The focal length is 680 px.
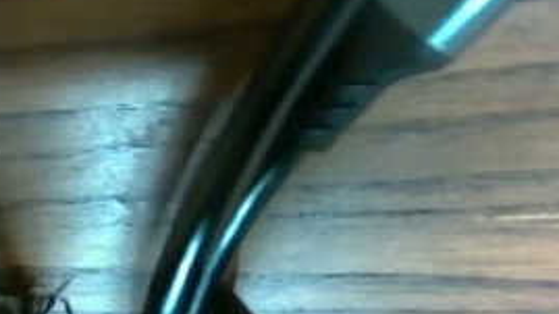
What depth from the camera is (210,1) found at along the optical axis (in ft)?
0.219

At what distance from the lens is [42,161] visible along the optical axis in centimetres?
7.8

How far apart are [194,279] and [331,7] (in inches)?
1.57

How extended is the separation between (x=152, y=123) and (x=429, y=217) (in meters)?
0.038

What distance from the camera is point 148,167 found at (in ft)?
0.264

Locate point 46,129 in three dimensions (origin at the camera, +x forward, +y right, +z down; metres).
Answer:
(0.075, -0.027, -0.003)

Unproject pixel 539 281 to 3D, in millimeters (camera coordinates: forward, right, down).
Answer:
(104, 34, 16)

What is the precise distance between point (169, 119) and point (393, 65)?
0.025 meters

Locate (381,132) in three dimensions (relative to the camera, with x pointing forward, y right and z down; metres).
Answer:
(0.082, 0.011, -0.003)

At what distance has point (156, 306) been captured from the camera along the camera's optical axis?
9.1 cm

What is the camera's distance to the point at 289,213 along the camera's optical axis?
0.089 meters

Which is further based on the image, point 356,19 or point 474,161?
point 474,161

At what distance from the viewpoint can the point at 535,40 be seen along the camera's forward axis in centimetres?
7.6

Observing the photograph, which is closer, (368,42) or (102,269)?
(368,42)

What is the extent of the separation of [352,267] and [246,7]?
0.143 feet

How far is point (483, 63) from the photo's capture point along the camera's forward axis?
77mm

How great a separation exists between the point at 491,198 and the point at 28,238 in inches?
2.31

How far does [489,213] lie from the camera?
9.3cm

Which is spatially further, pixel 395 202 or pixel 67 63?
pixel 395 202

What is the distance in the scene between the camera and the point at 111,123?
0.247ft

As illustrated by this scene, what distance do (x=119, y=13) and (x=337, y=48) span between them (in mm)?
22
